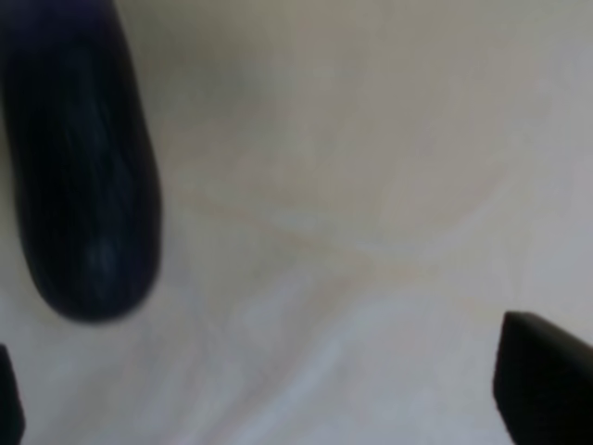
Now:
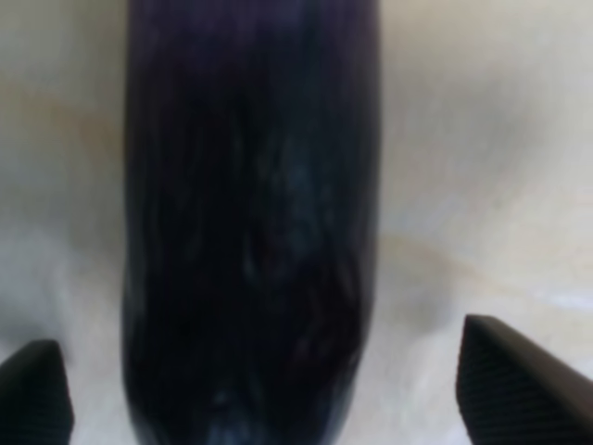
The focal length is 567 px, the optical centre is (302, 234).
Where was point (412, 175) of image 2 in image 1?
[207, 142]
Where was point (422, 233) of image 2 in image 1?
[221, 182]
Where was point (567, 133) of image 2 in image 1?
[299, 114]
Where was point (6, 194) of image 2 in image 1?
out of view
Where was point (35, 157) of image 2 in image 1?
out of view
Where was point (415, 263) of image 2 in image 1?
[220, 203]
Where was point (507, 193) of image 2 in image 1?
[270, 153]
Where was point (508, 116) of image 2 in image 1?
[261, 105]
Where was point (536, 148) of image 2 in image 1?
[282, 124]
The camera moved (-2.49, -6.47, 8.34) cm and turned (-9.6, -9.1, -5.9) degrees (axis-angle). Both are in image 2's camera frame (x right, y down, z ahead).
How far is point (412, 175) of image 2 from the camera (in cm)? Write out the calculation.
In image 1: (207, 142)
Lens distortion: small
Corrected for the turn = (207, 142) rotated by (9.6, 9.1, 5.9) degrees = (311, 38)
Parallax in y = 38 - 175 = -137 px
Pixels from centre = 38 - 234 = -196 px
Depth = (focal length × move down - pixels from centre × move ahead) / parallax = (567 × (-6.47) - (-196) × 8.34) / (-137) = (-3668.49 - (-1634.64)) / (-137) = -2033.85 / (-137) = 14.8 cm
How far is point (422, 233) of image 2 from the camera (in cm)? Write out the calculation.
In image 1: (221, 182)
Lens distortion: small
Corrected for the turn = (221, 182) rotated by (9.6, 9.1, 5.9) degrees = (321, 81)
Parallax in y = 81 - 233 = -152 px
Pixels from centre = 81 - 234 = -153 px
Depth = (focal length × move down - pixels from centre × move ahead) / parallax = (567 × (-6.47) - (-153) × 8.34) / (-152) = (-3668.49 - (-1276.02)) / (-152) = -2392.47 / (-152) = 15.7 cm
